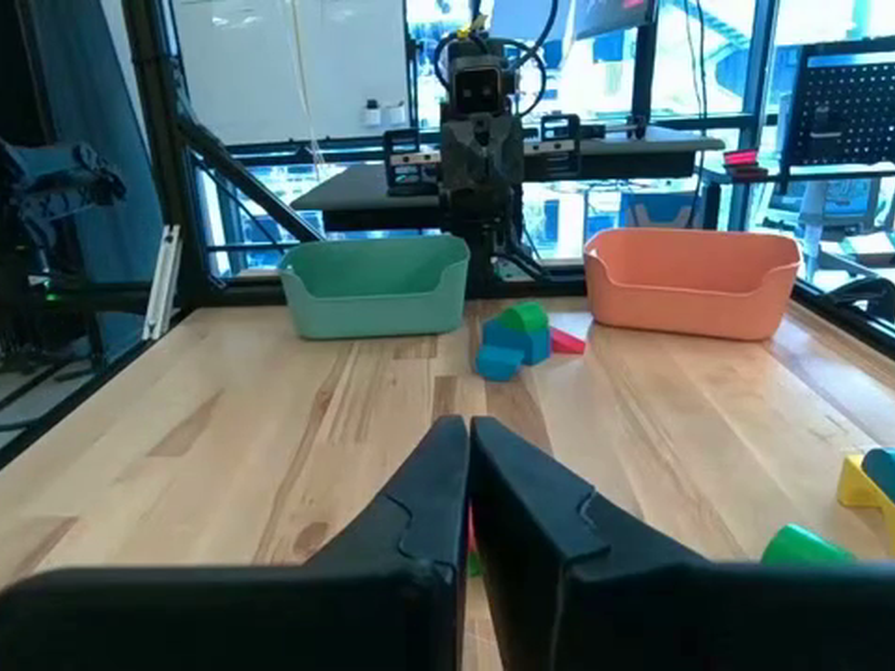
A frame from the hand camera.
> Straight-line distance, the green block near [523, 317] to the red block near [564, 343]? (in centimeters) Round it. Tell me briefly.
About 6 cm apart.
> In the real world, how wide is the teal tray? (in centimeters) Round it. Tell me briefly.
The teal tray: about 18 cm.
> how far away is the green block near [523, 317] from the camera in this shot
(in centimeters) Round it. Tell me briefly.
Roughly 55 cm.
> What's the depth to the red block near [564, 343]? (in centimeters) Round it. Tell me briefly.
Maybe 59 cm.
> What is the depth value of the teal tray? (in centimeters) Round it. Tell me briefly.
I'd say 73 cm.
